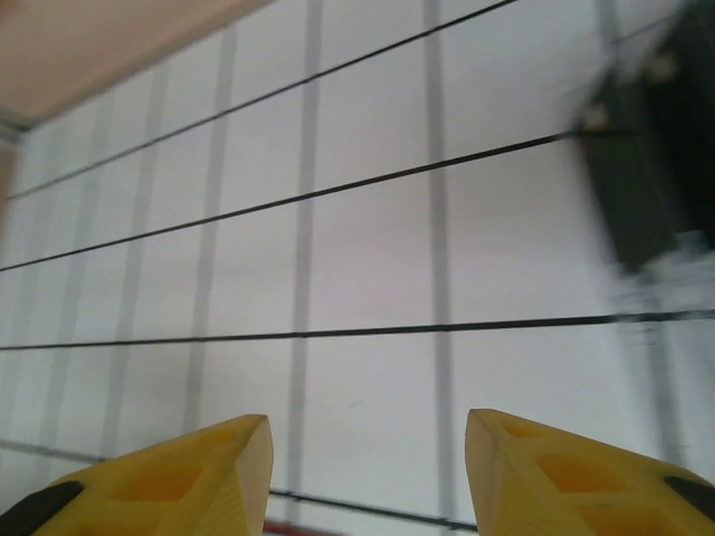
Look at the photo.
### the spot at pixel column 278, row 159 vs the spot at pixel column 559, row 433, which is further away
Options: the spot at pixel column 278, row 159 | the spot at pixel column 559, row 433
the spot at pixel column 278, row 159

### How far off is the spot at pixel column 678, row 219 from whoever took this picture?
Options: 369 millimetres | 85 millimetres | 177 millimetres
177 millimetres

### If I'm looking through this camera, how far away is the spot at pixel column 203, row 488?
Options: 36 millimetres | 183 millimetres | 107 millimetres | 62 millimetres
62 millimetres

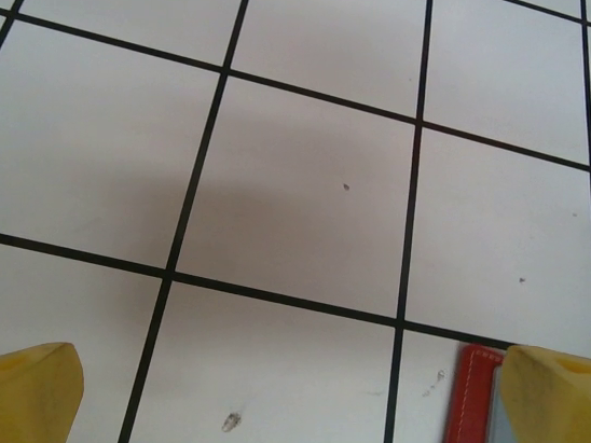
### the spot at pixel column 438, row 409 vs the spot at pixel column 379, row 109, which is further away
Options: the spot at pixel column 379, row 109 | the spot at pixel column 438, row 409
the spot at pixel column 379, row 109

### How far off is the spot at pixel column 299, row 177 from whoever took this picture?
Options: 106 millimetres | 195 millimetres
195 millimetres

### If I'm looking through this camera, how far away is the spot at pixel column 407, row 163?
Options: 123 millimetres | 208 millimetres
208 millimetres

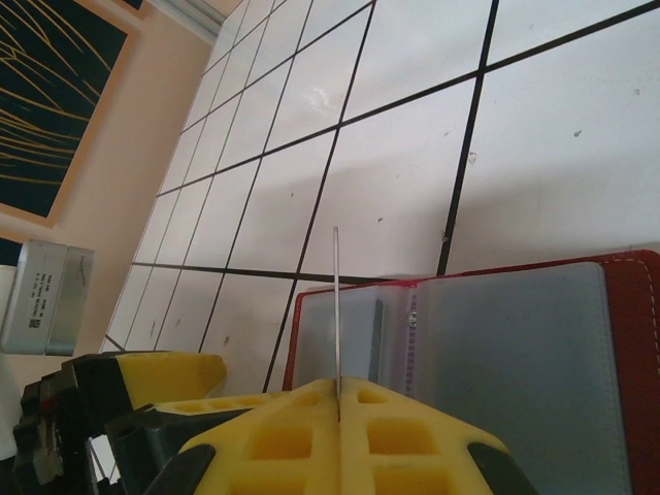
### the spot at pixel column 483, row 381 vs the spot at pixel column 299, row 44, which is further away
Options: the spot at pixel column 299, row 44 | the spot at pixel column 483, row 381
the spot at pixel column 299, row 44

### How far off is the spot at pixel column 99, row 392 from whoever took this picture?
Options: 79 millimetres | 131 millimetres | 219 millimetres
219 millimetres

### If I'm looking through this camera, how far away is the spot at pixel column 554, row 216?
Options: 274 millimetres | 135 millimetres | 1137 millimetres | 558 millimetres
135 millimetres

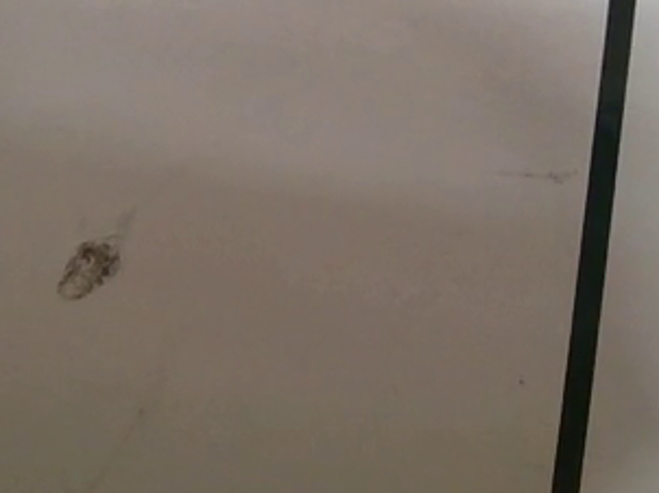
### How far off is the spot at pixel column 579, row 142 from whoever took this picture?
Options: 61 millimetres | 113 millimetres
113 millimetres

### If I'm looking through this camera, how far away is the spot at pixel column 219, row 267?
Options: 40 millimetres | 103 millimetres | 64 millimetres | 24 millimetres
103 millimetres

